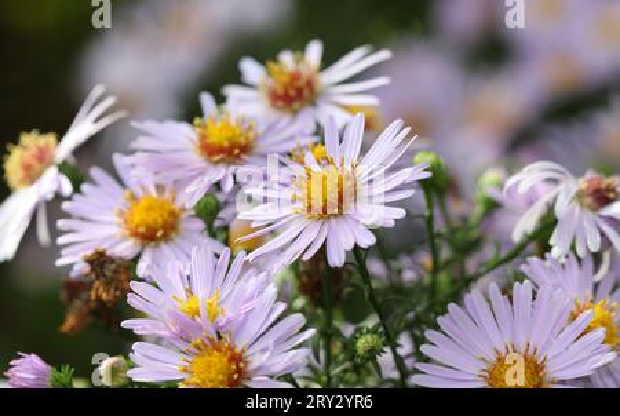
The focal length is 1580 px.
**Question:** distance from camera to the aster flower at pixel x=511, y=342? A rough figure will do. Spell it out.
**Answer:** Twenty-four centimetres

**Question:** Length of the aster flower at pixel x=511, y=342 (longest side)? A rough figure will do. Spell it out.
**Answer:** Three centimetres

**Question:** How much is the distance from the aster flower at pixel x=511, y=342 to the green flower bud at pixel x=434, y=170? A rough figure will do. Spell it out.
**Answer:** Five centimetres

**Question:** Next: the green flower bud at pixel x=434, y=170 or the yellow pollen disc at pixel x=214, y=365, which is closer to the camera?
**Answer:** The yellow pollen disc

